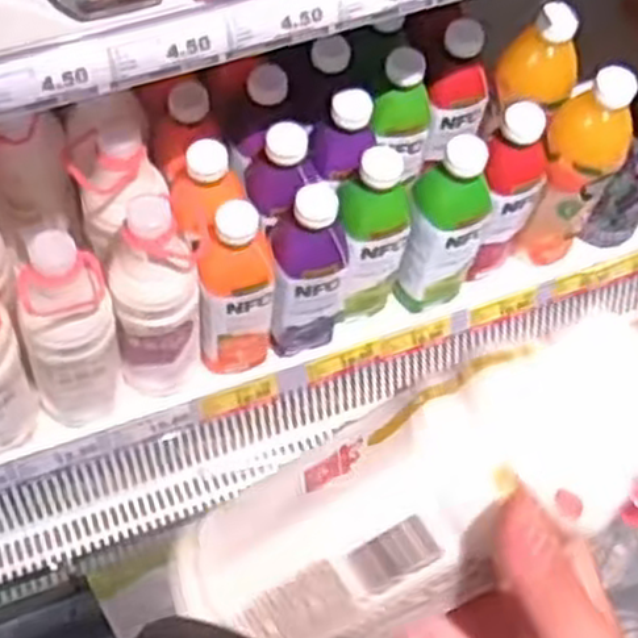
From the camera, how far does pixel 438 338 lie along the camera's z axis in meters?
1.200

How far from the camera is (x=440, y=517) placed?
30.6 centimetres

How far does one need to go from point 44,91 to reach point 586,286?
75.1 cm

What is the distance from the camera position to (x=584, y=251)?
1.250m

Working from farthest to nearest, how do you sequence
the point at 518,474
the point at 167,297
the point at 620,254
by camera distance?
the point at 620,254 > the point at 167,297 > the point at 518,474

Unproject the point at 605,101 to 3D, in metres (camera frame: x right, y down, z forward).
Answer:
(0.292, -0.222, 1.046)

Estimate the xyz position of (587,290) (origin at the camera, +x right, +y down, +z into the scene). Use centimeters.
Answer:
(32.8, -3.6, 126.2)

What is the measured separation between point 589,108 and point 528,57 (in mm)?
107

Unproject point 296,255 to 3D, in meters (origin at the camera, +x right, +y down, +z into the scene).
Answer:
(-0.023, -0.063, 1.006)

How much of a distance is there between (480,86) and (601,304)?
0.320 meters

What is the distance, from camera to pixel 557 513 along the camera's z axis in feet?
0.978

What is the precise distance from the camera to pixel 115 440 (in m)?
1.098

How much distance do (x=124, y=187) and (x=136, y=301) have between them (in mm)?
111

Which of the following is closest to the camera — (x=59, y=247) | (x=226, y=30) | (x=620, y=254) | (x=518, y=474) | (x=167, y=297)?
(x=518, y=474)

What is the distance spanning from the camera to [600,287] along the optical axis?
49.91 inches

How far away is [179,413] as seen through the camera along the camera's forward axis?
1.124m

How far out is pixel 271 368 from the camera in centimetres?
115.2

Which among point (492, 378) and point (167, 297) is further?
point (167, 297)

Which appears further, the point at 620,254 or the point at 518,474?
the point at 620,254

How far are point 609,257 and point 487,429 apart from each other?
3.371 ft

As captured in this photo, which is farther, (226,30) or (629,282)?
(629,282)

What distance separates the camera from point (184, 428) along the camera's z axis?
1.132 meters

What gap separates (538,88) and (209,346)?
1.527 feet
